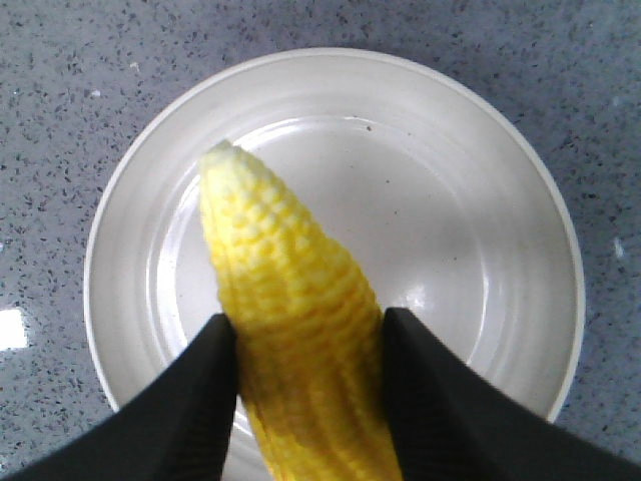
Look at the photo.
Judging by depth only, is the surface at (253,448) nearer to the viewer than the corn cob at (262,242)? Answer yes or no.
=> No.
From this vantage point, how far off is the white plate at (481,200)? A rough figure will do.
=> About 20 centimetres.
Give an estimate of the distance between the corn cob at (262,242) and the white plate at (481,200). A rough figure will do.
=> About 12 centimetres.
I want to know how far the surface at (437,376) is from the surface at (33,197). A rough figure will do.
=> About 22 centimetres.
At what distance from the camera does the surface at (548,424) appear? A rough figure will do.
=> About 7 centimetres.
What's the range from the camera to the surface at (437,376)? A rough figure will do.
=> About 9 centimetres.
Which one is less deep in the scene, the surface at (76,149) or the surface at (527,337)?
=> The surface at (527,337).
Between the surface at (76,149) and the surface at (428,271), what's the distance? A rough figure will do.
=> About 17 centimetres.
